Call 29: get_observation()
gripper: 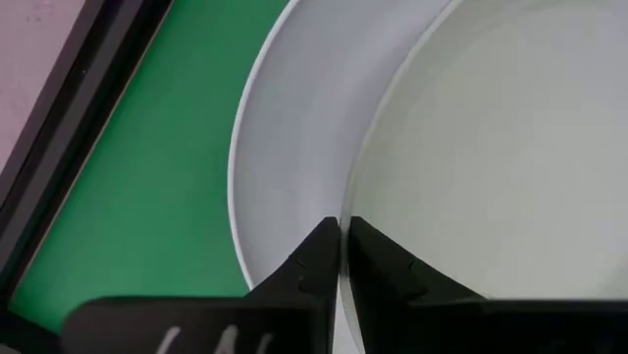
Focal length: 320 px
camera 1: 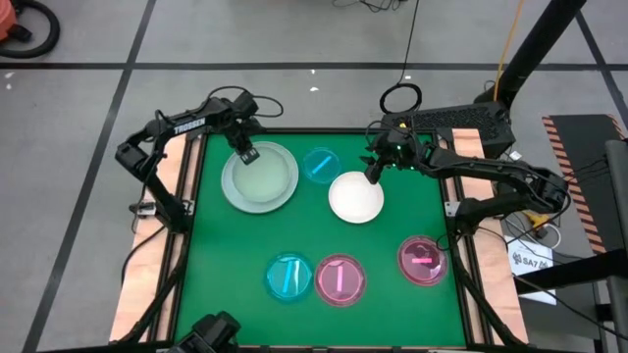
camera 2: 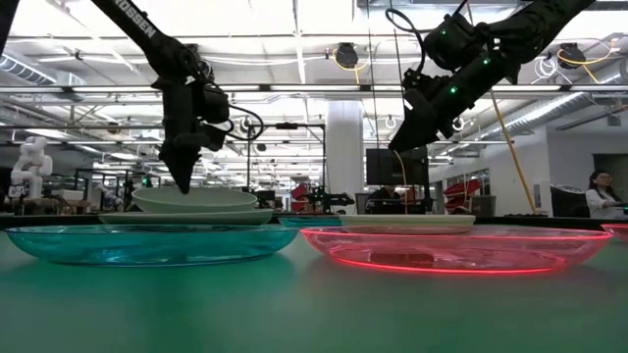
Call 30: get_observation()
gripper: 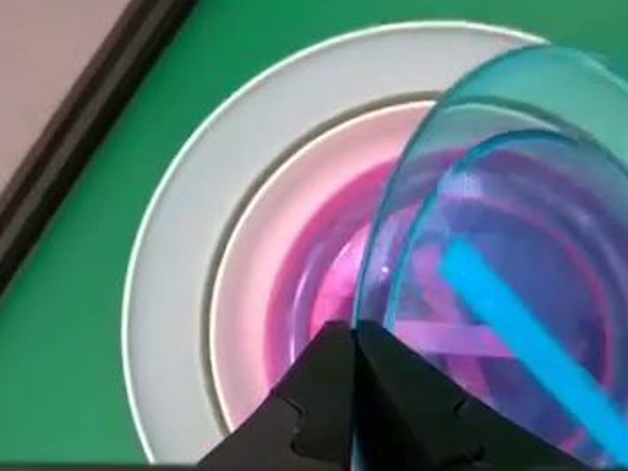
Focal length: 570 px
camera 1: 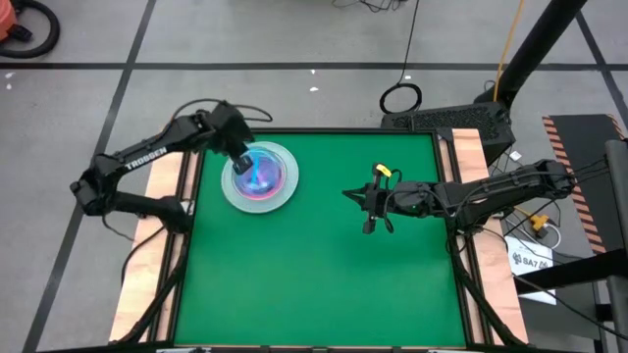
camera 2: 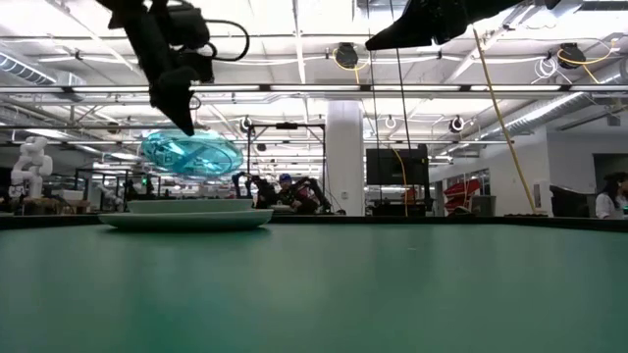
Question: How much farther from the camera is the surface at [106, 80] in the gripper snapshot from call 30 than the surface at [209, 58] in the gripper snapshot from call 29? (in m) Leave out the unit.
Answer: 0.130

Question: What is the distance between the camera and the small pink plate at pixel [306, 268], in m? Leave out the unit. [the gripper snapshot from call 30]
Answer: 0.228

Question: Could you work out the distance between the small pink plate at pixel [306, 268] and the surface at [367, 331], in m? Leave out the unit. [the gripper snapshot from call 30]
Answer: 0.129

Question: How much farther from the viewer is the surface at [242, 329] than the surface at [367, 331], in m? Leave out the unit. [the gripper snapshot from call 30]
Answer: 0.124

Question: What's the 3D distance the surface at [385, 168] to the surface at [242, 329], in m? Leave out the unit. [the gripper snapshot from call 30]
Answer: 0.086

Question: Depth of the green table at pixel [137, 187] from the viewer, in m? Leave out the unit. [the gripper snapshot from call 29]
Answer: 0.156

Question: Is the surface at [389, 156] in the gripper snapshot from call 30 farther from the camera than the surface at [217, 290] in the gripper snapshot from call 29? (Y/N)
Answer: Y

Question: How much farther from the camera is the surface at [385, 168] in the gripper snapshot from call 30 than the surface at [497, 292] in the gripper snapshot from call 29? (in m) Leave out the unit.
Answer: 0.086

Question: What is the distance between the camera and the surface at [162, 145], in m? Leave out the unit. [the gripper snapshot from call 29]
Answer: 0.152

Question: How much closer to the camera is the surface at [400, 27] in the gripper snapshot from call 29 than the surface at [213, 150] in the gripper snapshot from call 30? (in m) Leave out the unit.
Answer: 0.120

